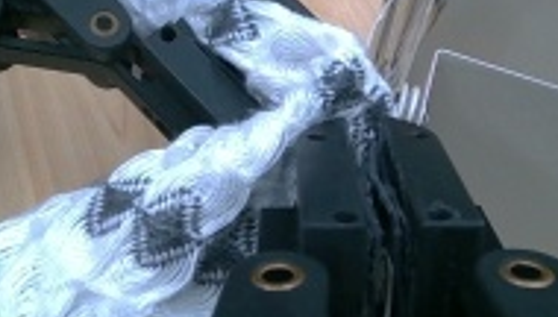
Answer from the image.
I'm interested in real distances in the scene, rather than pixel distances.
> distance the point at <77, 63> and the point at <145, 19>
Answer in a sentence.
A straight line from the point at <77, 63> to the point at <145, 19> would be 1.5 centimetres long.
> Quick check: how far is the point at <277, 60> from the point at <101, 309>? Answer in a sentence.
A straight line from the point at <277, 60> to the point at <101, 309> would be 5.0 centimetres long.
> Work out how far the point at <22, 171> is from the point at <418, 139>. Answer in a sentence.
The distance separating the point at <22, 171> and the point at <418, 139> is roughly 22.6 centimetres.
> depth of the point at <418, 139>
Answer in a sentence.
Along the camera's viewing axis, the point at <418, 139> is 9.4 centimetres out.
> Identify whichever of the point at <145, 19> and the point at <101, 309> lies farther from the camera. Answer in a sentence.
Of the point at <145, 19> and the point at <101, 309>, the more distant from the viewpoint is the point at <145, 19>.
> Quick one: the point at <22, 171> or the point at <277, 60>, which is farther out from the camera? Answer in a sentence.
Measured from the camera, the farther of the point at <277, 60> and the point at <22, 171> is the point at <22, 171>.
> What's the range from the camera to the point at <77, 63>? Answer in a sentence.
From where the picture was taken, the point at <77, 63> is about 12.0 centimetres away.
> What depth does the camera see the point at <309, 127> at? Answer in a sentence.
Judging by eye, the point at <309, 127> is 10.1 centimetres from the camera.
